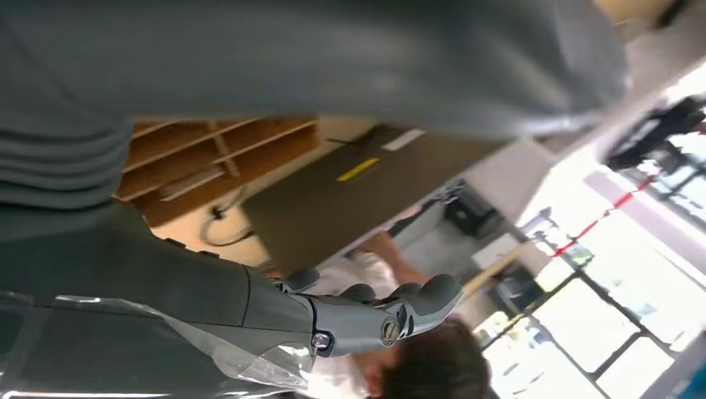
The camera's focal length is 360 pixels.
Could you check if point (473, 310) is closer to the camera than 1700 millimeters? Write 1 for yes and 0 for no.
0

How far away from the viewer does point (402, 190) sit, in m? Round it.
0.47 meters

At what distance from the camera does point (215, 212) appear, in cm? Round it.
60 centimeters

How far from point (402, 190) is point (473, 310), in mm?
3232 millimeters

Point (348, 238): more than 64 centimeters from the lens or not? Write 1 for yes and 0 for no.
0

